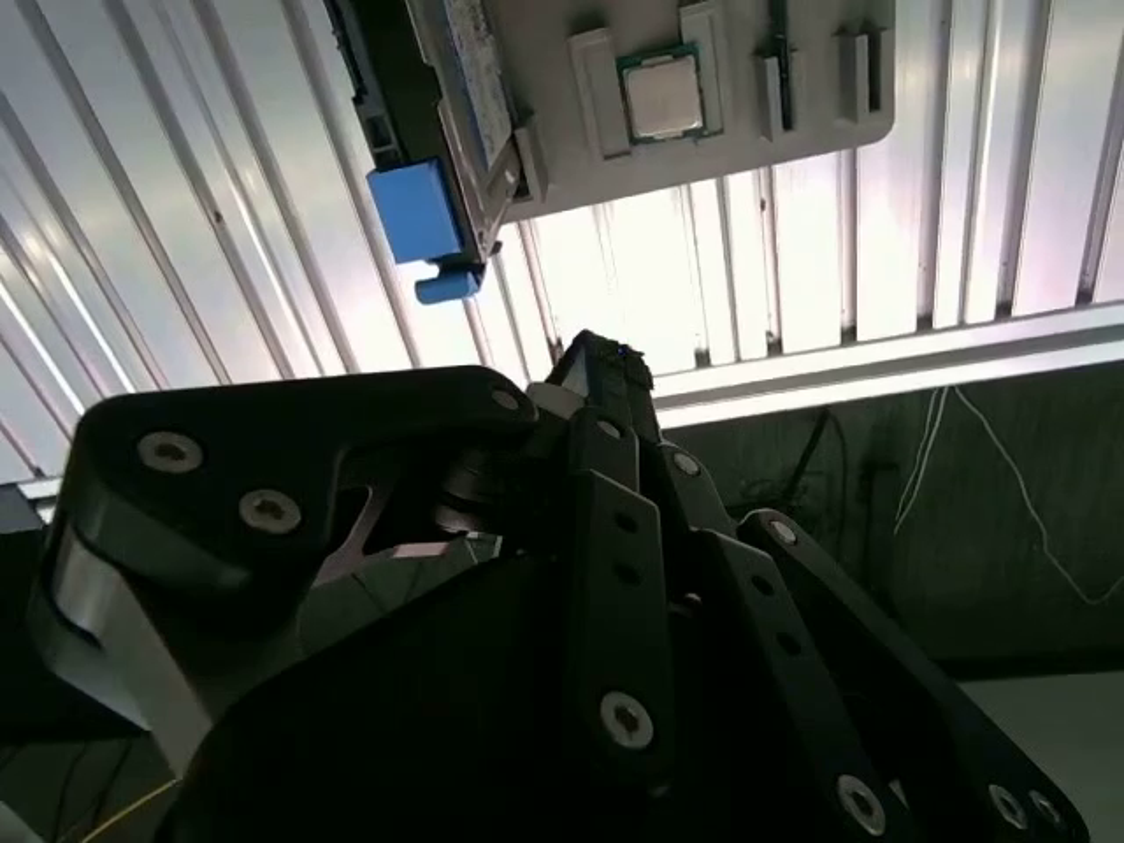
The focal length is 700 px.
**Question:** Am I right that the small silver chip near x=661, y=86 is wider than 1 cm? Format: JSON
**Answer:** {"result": true}

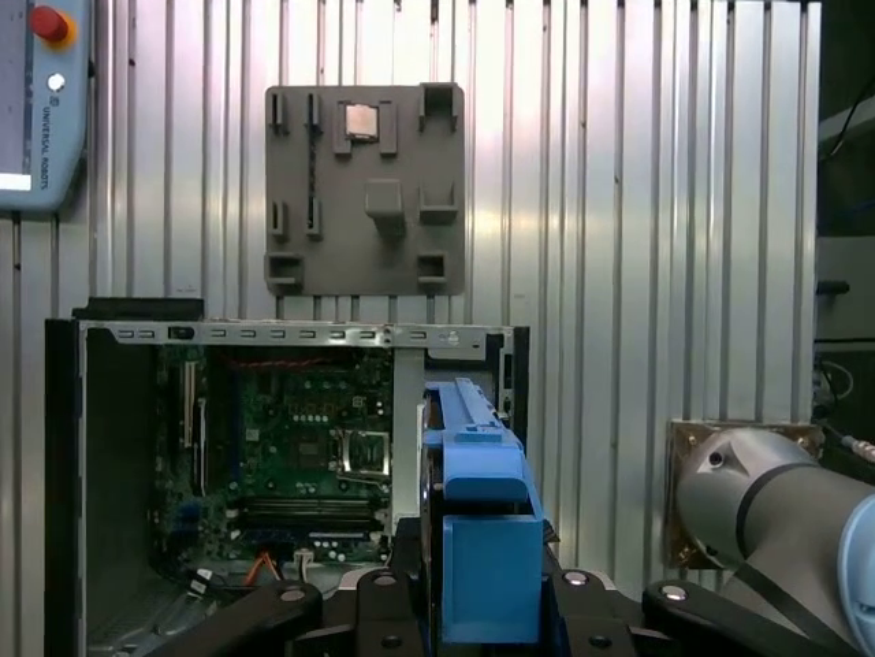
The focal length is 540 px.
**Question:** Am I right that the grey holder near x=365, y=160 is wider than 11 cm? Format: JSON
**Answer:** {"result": true}

